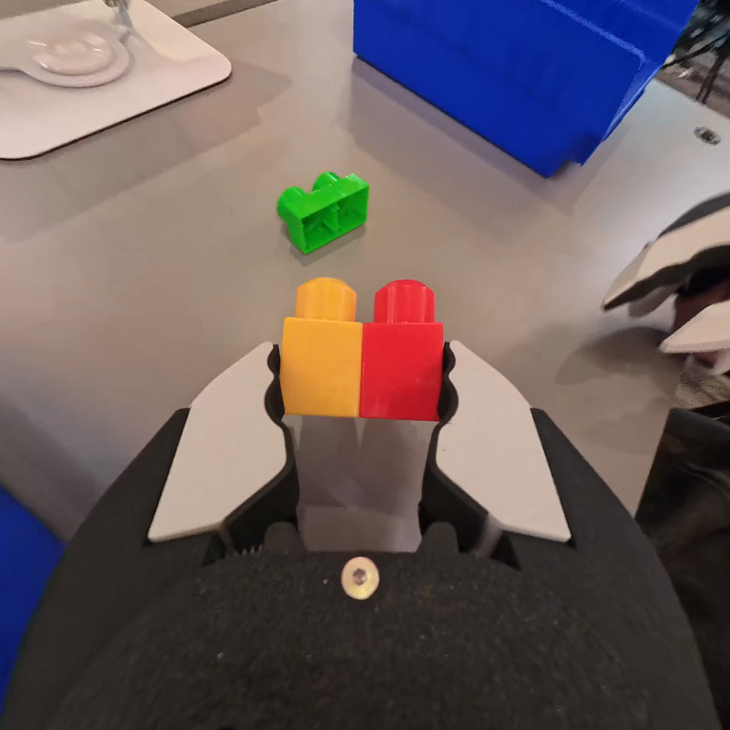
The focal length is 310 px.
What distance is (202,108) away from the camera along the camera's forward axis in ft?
0.921

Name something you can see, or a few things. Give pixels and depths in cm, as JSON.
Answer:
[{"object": "blue bin", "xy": [494, 71], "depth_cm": 27.8}, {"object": "green block", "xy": [324, 211], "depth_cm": 23.1}, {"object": "grey table", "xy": [138, 276], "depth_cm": 20.8}]

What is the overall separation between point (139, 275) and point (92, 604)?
0.217m

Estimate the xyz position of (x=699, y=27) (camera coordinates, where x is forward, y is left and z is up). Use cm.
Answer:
(211.3, -231.0, 233.1)

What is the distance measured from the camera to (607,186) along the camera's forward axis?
0.326 metres

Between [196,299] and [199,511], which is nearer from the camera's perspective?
[199,511]

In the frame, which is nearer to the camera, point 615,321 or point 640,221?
point 615,321

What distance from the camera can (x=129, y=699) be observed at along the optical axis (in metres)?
0.038

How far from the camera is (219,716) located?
37mm

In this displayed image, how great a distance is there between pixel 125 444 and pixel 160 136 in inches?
10.15

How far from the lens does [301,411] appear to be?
0.115 metres

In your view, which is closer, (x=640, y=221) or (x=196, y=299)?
(x=196, y=299)

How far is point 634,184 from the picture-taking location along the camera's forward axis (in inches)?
13.22

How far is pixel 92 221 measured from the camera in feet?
0.718

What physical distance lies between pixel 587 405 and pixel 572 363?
33mm

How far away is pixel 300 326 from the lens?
0.383 feet

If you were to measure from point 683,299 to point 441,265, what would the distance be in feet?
0.552

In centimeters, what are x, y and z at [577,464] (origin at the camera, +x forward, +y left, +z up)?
(7.2, -5.0, -2.3)
